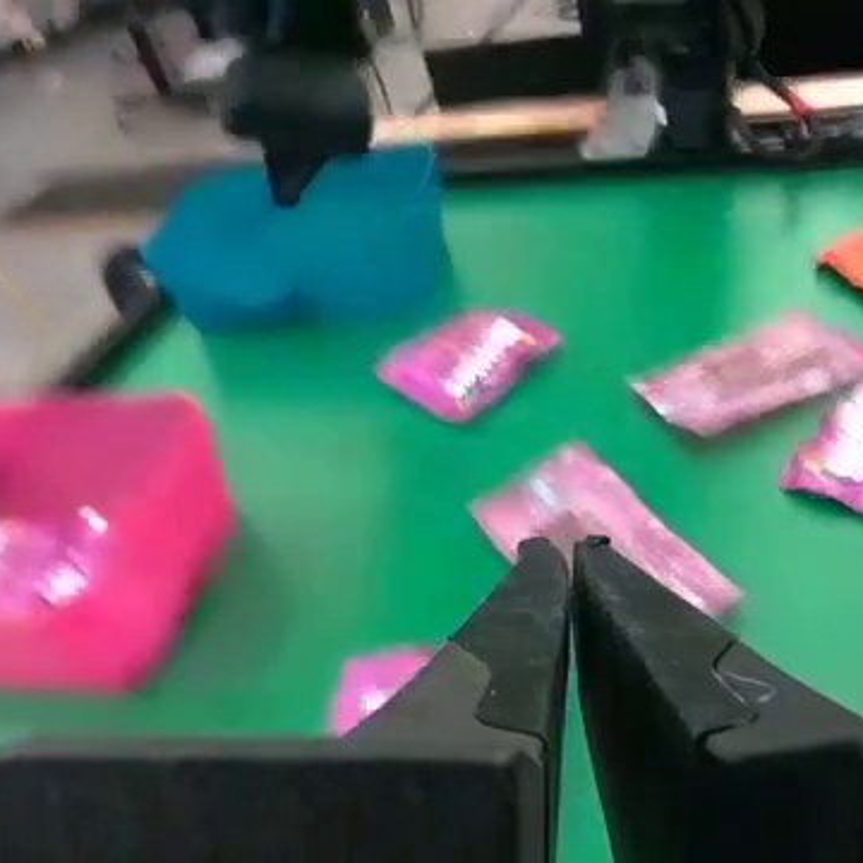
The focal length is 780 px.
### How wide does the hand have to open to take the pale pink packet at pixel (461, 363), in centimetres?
8.9 centimetres or so.

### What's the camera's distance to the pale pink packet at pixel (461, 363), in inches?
I'd estimate 17.2 inches.

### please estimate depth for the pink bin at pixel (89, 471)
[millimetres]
Somewhere near 399 millimetres.

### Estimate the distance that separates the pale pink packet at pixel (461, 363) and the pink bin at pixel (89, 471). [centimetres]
Best guess: 20.3 centimetres.

